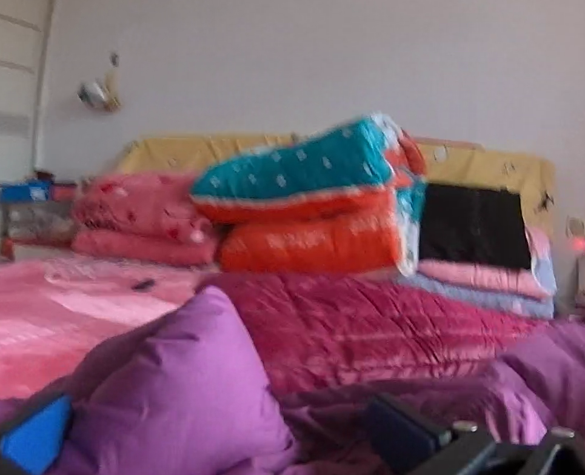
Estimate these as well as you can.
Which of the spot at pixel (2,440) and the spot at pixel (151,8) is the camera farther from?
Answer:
The spot at pixel (151,8), by depth.
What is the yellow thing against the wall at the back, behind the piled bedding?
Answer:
The bed's headboard
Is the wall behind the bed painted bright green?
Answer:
No, it's a plain greyish white.
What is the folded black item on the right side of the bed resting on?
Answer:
Folded pink fabric
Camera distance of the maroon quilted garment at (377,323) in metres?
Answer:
0.43 m from the camera.
